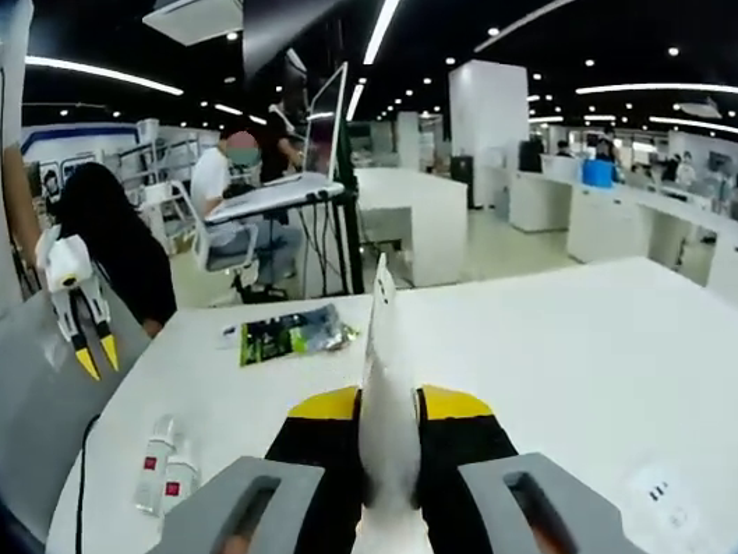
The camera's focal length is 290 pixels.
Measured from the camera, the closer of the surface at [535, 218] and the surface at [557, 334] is the surface at [557, 334].
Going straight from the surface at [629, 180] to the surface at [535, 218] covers 1.85 m.
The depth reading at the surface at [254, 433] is 0.26 m.
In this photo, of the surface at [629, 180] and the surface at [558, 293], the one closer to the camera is the surface at [558, 293].
